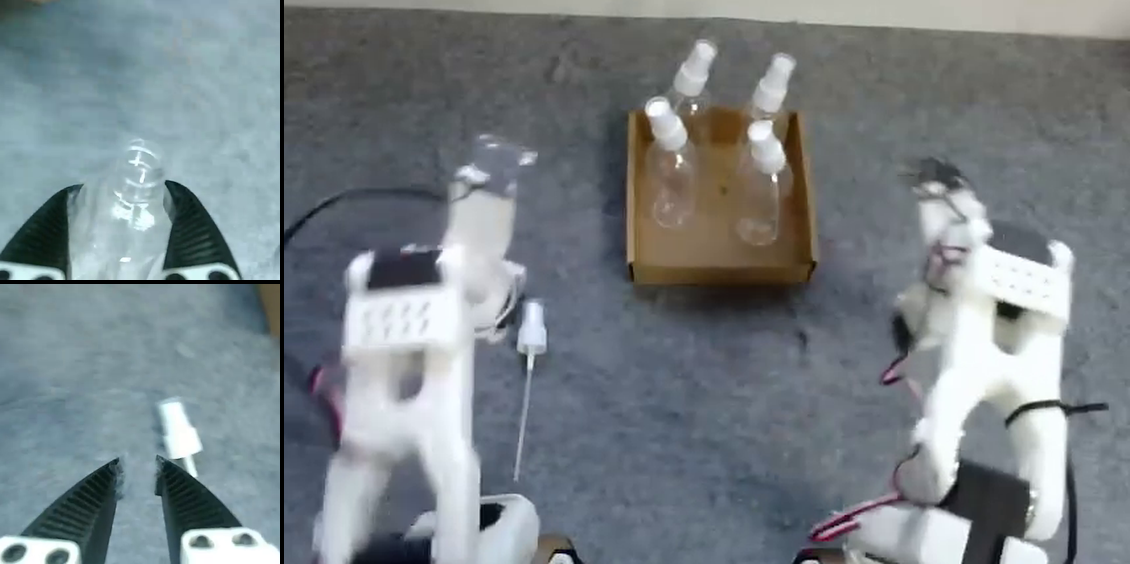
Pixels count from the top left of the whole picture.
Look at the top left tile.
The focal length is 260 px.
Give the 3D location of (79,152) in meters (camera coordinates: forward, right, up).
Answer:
(0.175, -0.041, -0.008)

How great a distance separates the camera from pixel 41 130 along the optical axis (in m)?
0.169

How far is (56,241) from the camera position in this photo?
8.7cm

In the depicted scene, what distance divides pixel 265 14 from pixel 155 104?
8.3cm

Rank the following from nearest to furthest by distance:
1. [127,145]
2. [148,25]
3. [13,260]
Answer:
[13,260], [148,25], [127,145]

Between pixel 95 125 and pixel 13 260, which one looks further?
pixel 95 125

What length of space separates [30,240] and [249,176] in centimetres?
15.3

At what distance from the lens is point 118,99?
0.545 ft

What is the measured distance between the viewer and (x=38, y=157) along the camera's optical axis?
0.174m

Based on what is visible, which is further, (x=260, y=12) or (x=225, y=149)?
(x=225, y=149)

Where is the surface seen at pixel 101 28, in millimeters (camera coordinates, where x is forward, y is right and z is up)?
(154, -22, 65)

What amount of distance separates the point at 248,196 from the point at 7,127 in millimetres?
172

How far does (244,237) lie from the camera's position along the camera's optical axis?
8.04 inches

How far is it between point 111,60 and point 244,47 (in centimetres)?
8.1

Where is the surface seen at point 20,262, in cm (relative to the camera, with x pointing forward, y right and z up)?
(7.5, -3.5, -3.6)

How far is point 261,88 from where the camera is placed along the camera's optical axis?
170 millimetres

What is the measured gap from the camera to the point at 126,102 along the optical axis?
167 millimetres

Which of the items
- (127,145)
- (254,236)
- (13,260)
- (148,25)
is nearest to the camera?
(13,260)

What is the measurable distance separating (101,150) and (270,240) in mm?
148

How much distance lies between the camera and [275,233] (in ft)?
0.671

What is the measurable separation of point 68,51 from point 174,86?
0.223 ft

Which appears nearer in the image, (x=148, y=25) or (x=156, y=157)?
(x=148, y=25)

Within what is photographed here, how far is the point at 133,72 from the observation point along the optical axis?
0.162 metres
